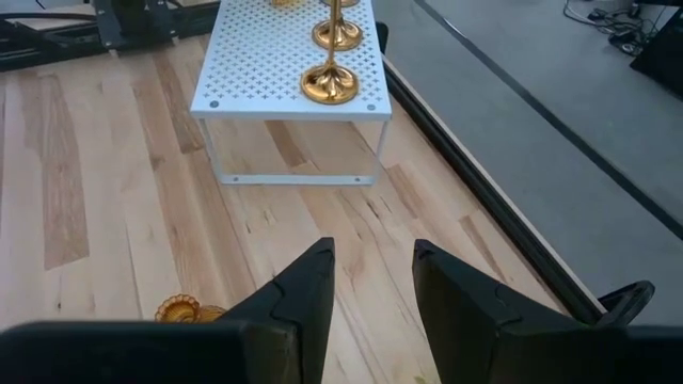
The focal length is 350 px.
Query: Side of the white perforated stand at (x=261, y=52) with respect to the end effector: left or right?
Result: Left
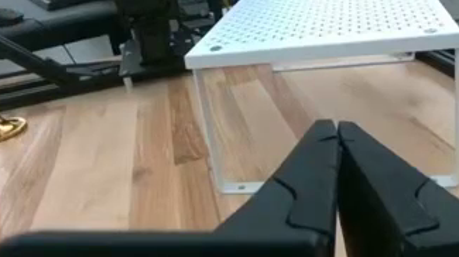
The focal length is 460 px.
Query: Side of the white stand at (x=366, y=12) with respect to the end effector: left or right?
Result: Right
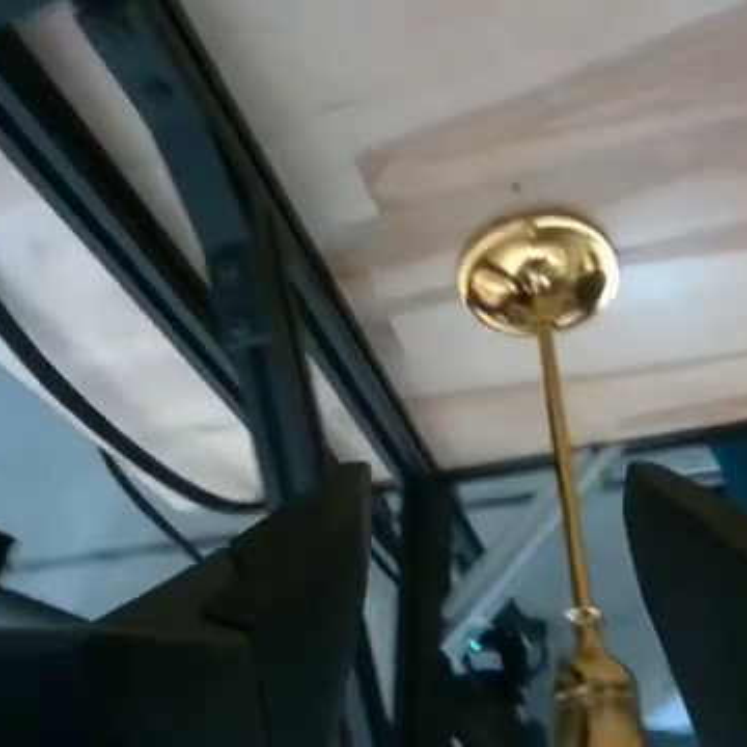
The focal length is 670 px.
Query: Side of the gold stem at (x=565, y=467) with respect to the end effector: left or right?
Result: Right
